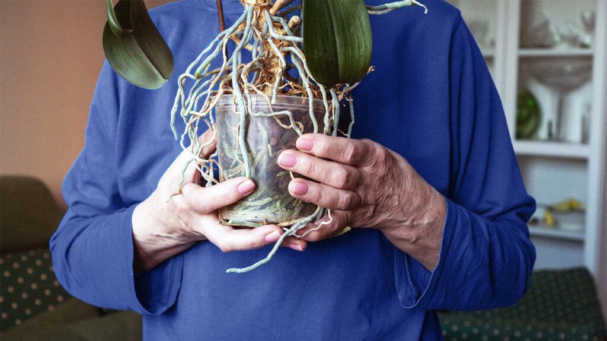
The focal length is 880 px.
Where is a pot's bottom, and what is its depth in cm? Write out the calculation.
Pixel: (264, 216)
Edge pixels: (219, 218), (315, 210)
Size in pixels = √((315 − 219)² + (218 − 210)²) = 96 px
Physical size ≈ 9.2 cm
Depth = focal length × physical size ÷ size in pixels = 880 × 9.2 ÷ 96 = 84.3 cm
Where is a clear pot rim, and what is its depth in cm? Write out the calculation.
Pixel: (278, 103)
Edge pixels: (211, 97), (324, 104)
Size in pixels = √((324 − 211)² + (104 − 97)²) = 113 px
Physical size ≈ 10.5 cm
Depth = focal length × physical size ÷ size in pixels = 880 × 10.5 ÷ 113 = 81.8 cm
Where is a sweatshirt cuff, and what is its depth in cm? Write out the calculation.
Pixel: (418, 274)
Edge pixels: (403, 307), (454, 204)
Size in pixels = √((454 − 403)² + (307 − 204)²) = 115 px
Physical size ≈ 14.1 cm
Depth = focal length × physical size ÷ size in pixels = 880 × 14.1 ÷ 115 = 107.9 cm
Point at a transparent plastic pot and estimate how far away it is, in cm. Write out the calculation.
Pixel: (263, 158)
Edge pixels: (259, 225), (266, 98)
Size in pixels = √((266 − 259)² + (225 − 98)²) = 127 px
Physical size ≈ 12.0 cm
Depth = focal length × physical size ÷ size in pixels = 880 × 12.0 ÷ 127 = 83.1 cm
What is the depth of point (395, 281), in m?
1.093
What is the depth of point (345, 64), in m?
0.779
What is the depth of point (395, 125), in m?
1.118
